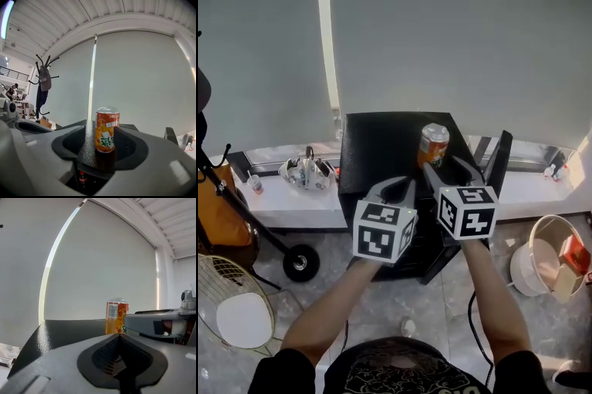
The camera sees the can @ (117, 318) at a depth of 178 mm.
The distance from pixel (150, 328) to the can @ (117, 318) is 101 mm.
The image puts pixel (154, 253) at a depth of 1238 mm.
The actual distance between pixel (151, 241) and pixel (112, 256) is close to 1311 mm.
